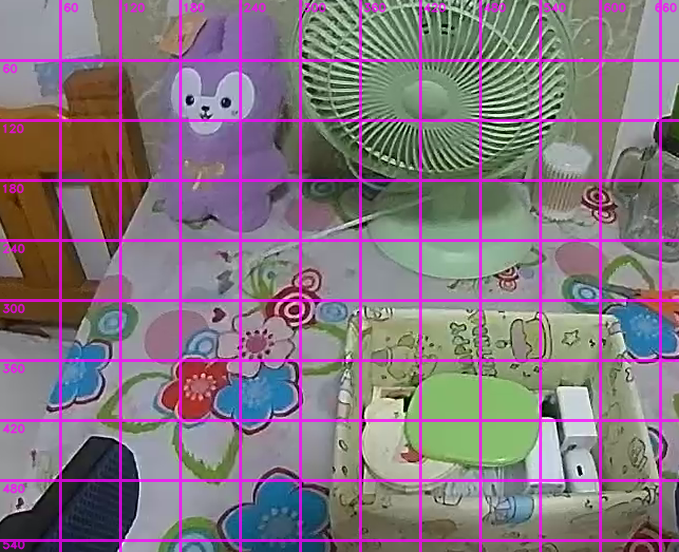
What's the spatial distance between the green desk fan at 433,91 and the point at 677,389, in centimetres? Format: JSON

{"result_cm": 33.3}

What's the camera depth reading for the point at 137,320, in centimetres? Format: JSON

{"result_cm": 59.5}

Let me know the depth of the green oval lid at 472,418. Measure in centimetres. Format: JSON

{"result_cm": 43.5}

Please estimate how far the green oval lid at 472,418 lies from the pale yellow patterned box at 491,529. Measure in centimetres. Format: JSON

{"result_cm": 9.3}

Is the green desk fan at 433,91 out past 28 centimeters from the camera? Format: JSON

{"result": true}

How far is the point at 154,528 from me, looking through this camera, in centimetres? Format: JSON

{"result_cm": 43.8}

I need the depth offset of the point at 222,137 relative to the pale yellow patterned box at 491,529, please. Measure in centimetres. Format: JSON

{"result_cm": 26.9}

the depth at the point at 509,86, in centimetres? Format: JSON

{"result_cm": 43.5}

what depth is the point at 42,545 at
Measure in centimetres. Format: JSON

{"result_cm": 8.1}

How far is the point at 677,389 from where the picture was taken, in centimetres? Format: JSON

{"result_cm": 50.8}

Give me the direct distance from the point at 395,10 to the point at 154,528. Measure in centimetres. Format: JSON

{"result_cm": 40.5}

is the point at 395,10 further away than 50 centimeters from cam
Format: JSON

{"result": false}

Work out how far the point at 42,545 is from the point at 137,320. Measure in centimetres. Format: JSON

{"result_cm": 53.5}

